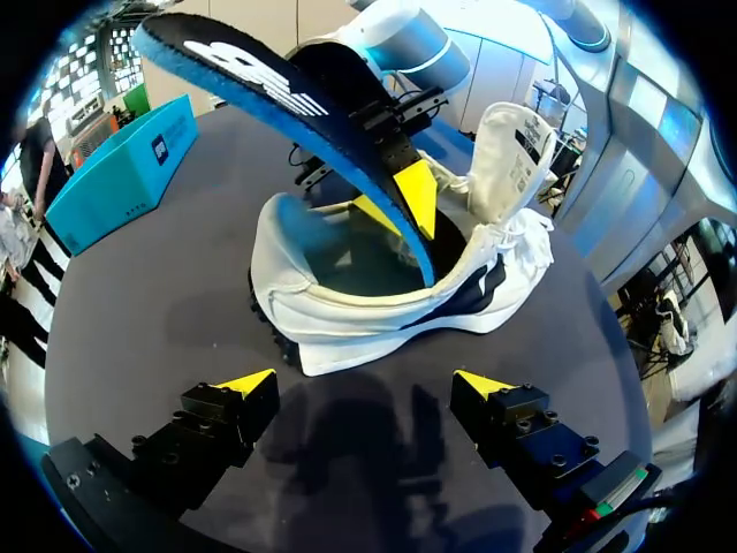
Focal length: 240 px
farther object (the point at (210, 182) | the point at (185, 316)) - The point at (210, 182).
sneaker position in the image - (380, 311)
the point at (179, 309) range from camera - 19.6 cm.
